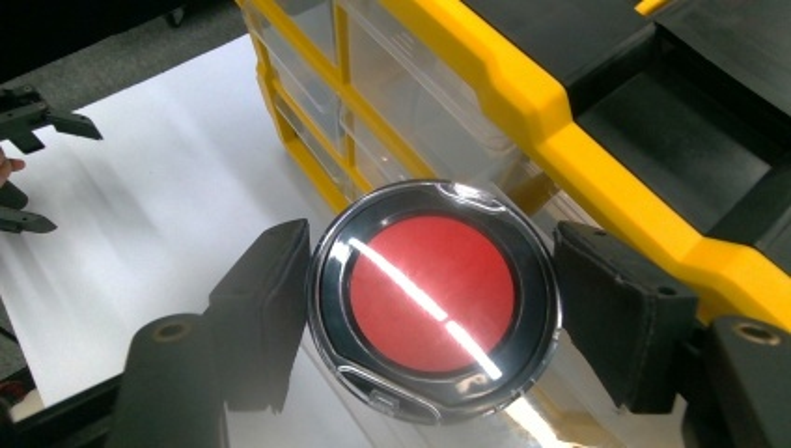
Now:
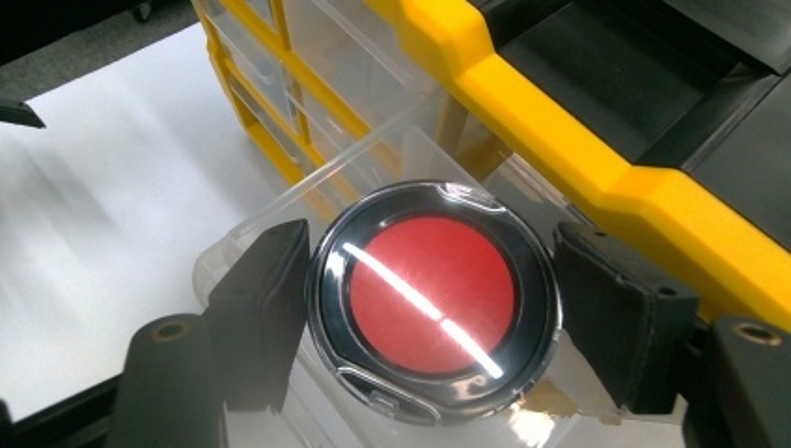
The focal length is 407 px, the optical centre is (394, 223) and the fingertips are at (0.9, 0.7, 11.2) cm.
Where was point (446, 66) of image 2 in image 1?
[528, 134]
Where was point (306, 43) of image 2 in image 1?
[364, 78]
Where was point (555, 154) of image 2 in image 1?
[630, 221]
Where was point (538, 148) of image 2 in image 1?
[610, 211]
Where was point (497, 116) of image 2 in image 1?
[573, 182]
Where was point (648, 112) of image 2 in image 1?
[717, 184]
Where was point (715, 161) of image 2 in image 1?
[788, 240]
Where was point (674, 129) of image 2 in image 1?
[744, 203]
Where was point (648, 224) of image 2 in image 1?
[721, 297]
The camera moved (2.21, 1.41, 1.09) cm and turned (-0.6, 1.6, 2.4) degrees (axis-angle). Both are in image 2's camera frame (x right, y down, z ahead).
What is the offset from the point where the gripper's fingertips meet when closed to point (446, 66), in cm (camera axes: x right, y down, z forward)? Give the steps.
Match in image 1: (528, 134)
Lens distortion: small
With the camera's turn undone = (528, 134) rotated by (0.6, -1.6, -2.4) degrees = (512, 125)
Disparity in x = 512 - 446 = 66 px
Pixels from centre = 512 - 394 = 118 px
Depth = (focal length * move right - pixels from centre * move ahead) / disparity = (407 * 2.21 - 118 * 1.09) / 66 = (899.47 - 128.62) / 66 = 770.85 / 66 = 11.7 cm
Right of the camera = (x - centre x) * depth / focal length = (446 - 394) * 11.7 / 407 = 1.5 cm
Down from the camera = (y - centre y) * depth / focal length = (66 - 223) * 11.7 / 407 = -4.5 cm
From the fingertips = (right, down, depth) - fingertips = (1.5, -4.5, 11.7) - (0.9, 0.7, 11.2) = (0.6, -5.2, 0.5) cm
Is that point where the fingertips would close? no
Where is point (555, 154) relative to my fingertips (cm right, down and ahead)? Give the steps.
Match in image 1: (630, 221)
Lens distortion: small
With the camera's turn undone = (630, 221) rotated by (0.6, -1.6, -2.4) degrees = (615, 207)
Disparity in x = 615 - 555 = 60 px
Pixels from centre = 615 - 394 = 221 px
Depth = (focal length * move right - pixels from centre * move ahead) / disparity = (407 * 2.21 - 221 * 1.09) / 60 = (899.47 - 240.89) / 60 = 658.58 / 60 = 11.0 cm
Right of the camera = (x - centre x) * depth / focal length = (555 - 394) * 11.0 / 407 = 4.4 cm
Down from the camera = (y - centre y) * depth / focal length = (154 - 223) * 11.0 / 407 = -1.9 cm
From the fingertips = (right, down, depth) - fingertips = (4.4, -1.9, 11.0) - (0.9, 0.7, 11.2) = (3.5, -2.6, -0.2) cm
Is that point where the fingertips would close? no
